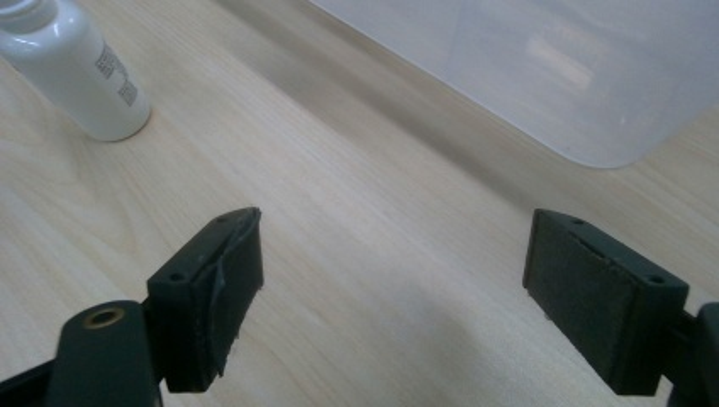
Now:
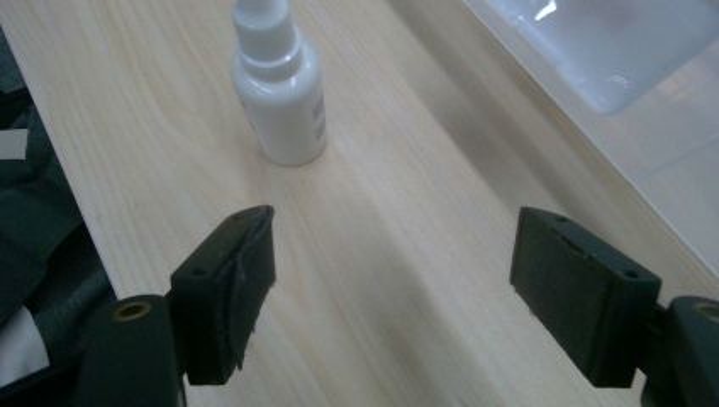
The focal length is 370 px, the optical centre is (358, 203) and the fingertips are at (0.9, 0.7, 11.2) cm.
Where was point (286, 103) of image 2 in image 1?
[55, 53]
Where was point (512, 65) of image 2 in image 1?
[323, 14]
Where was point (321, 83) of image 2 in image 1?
[95, 34]
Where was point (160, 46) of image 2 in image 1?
out of view
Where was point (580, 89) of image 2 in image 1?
out of view
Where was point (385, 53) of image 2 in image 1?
[202, 29]
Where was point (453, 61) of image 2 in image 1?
[267, 23]
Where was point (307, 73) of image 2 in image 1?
[70, 19]
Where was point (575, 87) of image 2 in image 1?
out of view
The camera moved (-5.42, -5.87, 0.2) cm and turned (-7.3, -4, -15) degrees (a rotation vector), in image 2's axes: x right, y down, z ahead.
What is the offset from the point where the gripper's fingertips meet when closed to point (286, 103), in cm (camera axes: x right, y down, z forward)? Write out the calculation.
Match in image 1: (55, 53)
Lens distortion: small
Without the rotation = (55, 53) rotated by (7.3, 4, 15) degrees = (131, -69)
Shift in y = -69 − 103 = -172 px
Pixels from centre = -69 − 203 = -272 px
Depth = (focal length × move down − pixels from centre × move ahead) ÷ shift = (370 × (-5.87) − (-272) × 0.2) ÷ (-172) = (-2171.9 − (-54.4)) ÷ (-172) = -2117.5 ÷ (-172) = 12.3 cm
Right of the camera = (x − centre x) × depth ÷ focal length = (286 − 358) × 12.3 ÷ 370 = -2.4 cm
Down from the camera = (y − centre y) × depth ÷ focal length = (103 − 203) × 12.3 ÷ 370 = -3.3 cm
Offset = (right, down, depth) − fingertips = (-2.4, -3.3, 12.3) − (0.9, 0.7, 11.2) = (-3.3, -4.0, 1.1) cm
Between the fingers? no
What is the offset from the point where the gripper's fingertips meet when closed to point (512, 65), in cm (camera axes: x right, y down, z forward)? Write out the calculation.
Match in image 1: (323, 14)
Lens distortion: small
Without the rotation = (323, 14) rotated by (7.3, 4, 15) degrees = (407, -49)
Shift in y = -49 − 65 = -114 px
Pixels from centre = -49 − 203 = -252 px
Depth = (focal length × move down − pixels from centre × move ahead) ÷ shift = (370 × (-5.87) − (-252) × 0.2) ÷ (-114) = (-2171.9 − (-50.4)) ÷ (-114) = -2121.5 ÷ (-114) = 18.6 cm
Right of the camera = (x − centre x) × depth ÷ focal length = (512 − 358) × 18.6 ÷ 370 = 7.7 cm
Down from the camera = (y − centre y) × depth ÷ focal length = (65 − 203) × 18.6 ÷ 370 = -6.9 cm
Offset = (right, down, depth) − fingertips = (7.7, -6.9, 18.6) − (0.9, 0.7, 11.2) = (6.8, -7.6, 7.4) cm
Between the fingers? no
